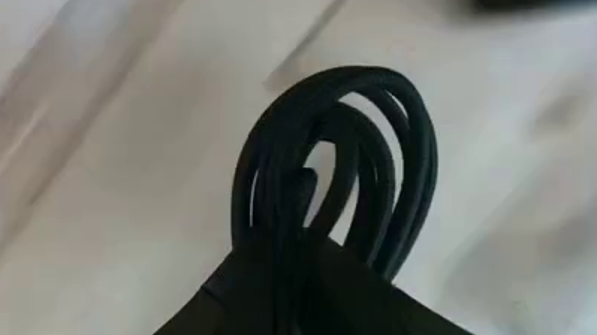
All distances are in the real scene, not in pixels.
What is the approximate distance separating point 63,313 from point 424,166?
0.341 feet

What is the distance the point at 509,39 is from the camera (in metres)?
0.160

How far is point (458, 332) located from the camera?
0.066 meters

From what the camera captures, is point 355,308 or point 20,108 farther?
point 20,108

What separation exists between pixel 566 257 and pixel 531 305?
0.021 metres

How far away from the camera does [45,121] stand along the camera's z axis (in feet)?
0.392

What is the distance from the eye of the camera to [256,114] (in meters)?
0.136

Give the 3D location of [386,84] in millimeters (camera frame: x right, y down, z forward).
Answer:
(21, -20, 122)

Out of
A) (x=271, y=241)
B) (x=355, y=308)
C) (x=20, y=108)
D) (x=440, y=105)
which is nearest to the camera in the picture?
(x=355, y=308)

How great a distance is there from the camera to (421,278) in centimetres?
16.9

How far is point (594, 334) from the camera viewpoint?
7.94 inches

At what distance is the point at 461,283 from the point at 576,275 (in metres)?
0.049

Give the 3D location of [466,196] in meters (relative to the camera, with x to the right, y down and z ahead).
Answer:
(0.055, 0.010, 0.168)

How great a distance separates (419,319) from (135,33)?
0.321 ft

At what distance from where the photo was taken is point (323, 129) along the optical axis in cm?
11.4

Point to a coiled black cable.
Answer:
[346,159]

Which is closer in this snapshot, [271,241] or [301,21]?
[271,241]

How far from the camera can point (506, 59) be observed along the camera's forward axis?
0.162 meters
